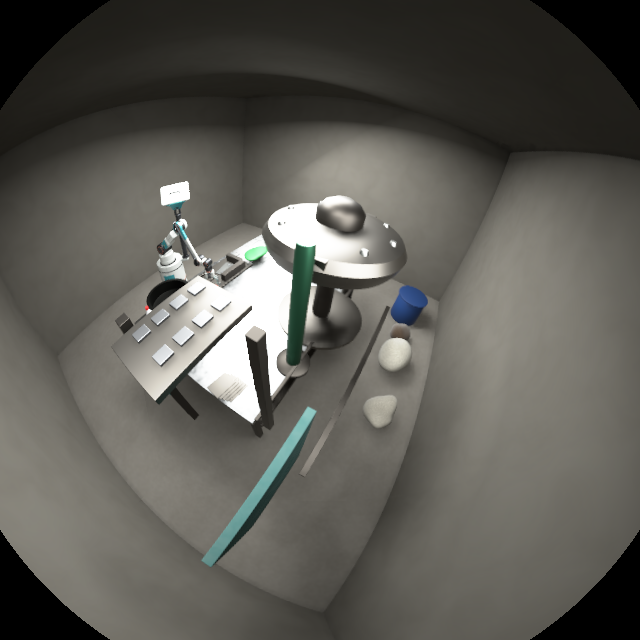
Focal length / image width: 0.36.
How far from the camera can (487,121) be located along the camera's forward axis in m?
1.20

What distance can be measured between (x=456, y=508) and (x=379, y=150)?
13.868 feet

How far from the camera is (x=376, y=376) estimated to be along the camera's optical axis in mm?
2719

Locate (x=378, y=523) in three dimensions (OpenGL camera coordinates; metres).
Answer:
(0.546, -1.898, -1.510)

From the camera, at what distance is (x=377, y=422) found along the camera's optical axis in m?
2.08

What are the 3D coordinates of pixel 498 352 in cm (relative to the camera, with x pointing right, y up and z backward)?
(130.5, -23.8, -132.4)

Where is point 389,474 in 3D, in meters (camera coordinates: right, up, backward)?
(0.706, -1.568, -1.905)

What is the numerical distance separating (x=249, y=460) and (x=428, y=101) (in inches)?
160.01

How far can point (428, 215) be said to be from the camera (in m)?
3.16

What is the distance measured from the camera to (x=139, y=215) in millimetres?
2605

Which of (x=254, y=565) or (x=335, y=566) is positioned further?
(x=335, y=566)

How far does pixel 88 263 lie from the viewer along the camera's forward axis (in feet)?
6.85

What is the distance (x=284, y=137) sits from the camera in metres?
3.29

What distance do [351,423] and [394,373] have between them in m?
0.90

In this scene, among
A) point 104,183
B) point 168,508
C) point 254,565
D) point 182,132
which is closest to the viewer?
point 254,565

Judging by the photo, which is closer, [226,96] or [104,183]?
[104,183]

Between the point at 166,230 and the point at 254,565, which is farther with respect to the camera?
the point at 166,230

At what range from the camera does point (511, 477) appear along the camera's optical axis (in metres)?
0.62

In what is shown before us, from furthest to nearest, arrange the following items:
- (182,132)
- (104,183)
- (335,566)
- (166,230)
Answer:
(166,230)
(182,132)
(104,183)
(335,566)

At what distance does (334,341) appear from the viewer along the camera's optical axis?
1839 mm

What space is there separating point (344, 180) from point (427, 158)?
4.784 ft

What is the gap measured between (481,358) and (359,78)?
2794 mm

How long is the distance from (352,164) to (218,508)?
4.84m
